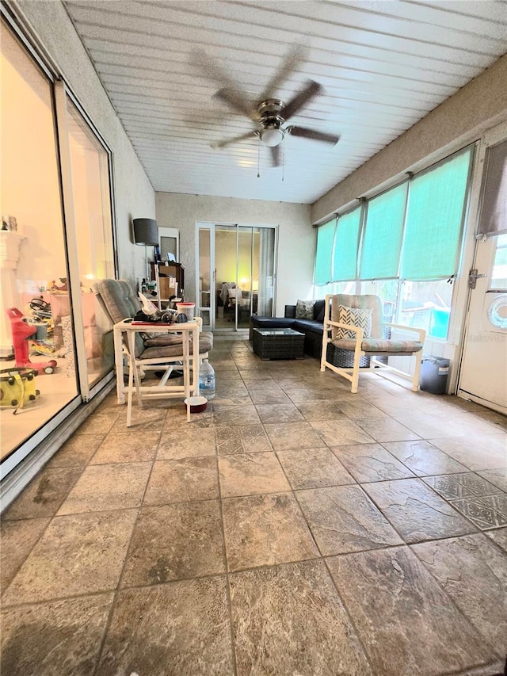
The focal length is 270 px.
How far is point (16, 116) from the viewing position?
2277 mm

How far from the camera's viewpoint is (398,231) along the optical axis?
3.45 metres

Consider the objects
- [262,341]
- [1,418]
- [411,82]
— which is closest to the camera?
[1,418]

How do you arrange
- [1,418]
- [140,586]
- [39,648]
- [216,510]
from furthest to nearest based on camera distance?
1. [1,418]
2. [216,510]
3. [140,586]
4. [39,648]

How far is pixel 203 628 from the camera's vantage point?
766mm

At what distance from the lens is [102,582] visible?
0.88 metres

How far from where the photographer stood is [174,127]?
3.14 meters

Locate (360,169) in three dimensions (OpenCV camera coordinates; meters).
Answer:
(1.59, -2.49, 4.02)

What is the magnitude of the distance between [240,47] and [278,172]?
7.58 ft

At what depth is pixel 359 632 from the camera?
76 centimetres

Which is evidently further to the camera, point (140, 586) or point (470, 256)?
point (470, 256)

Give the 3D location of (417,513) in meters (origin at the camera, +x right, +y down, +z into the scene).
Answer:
(0.73, 0.78, 1.20)

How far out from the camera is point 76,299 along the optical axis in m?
1.95

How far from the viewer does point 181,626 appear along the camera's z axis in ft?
2.52

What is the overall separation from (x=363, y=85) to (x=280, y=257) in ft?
11.5

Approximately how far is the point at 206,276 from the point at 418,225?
3944 mm

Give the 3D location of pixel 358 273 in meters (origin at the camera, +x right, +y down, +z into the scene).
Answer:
(1.68, -1.04, 4.34)

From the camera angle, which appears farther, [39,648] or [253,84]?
[253,84]

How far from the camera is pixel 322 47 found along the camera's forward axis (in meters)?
2.06

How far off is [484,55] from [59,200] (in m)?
3.34

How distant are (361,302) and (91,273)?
298cm

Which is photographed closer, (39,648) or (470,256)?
(39,648)

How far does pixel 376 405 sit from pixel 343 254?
3.22 metres
